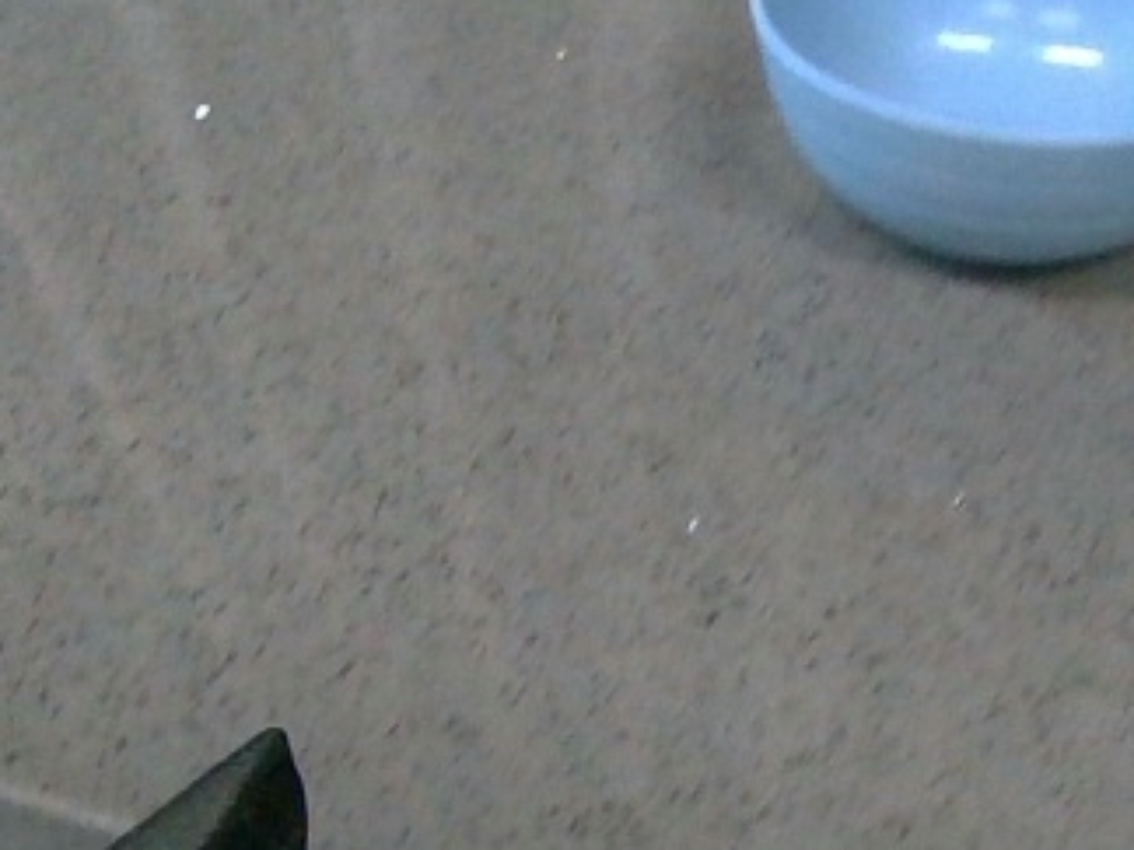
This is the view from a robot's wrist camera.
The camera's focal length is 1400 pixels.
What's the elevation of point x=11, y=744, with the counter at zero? It's 0 mm up.
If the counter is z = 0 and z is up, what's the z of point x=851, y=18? It's 33 mm up.
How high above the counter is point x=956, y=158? Its height is 50 mm.
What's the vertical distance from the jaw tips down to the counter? The drop is 124 mm.
